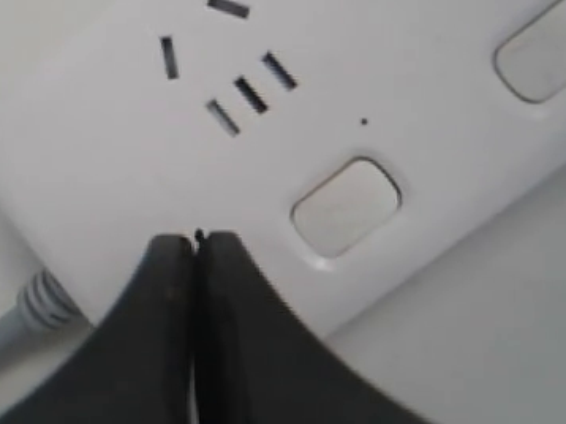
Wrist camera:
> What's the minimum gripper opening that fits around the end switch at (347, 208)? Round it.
~0.01 m
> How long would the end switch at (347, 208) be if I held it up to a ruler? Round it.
~0.02 m
